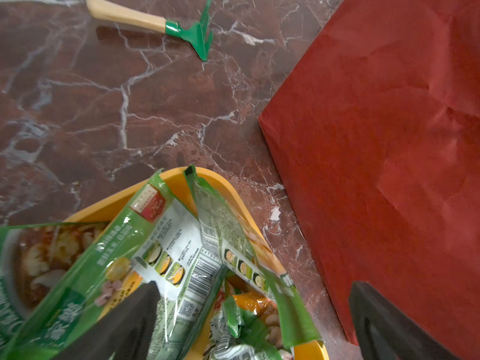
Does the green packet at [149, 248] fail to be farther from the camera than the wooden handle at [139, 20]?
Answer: yes
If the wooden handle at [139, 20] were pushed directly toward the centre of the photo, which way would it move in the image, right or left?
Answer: right
